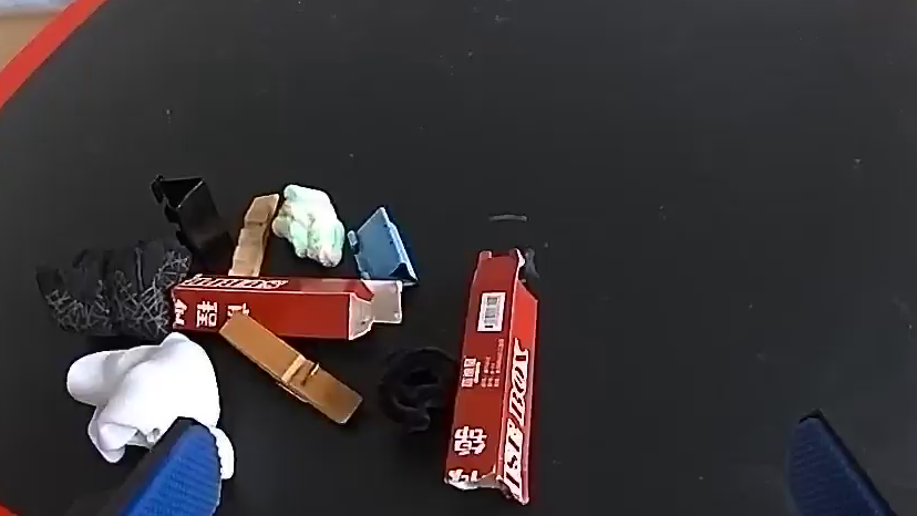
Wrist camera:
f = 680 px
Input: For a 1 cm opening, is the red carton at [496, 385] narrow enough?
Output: no
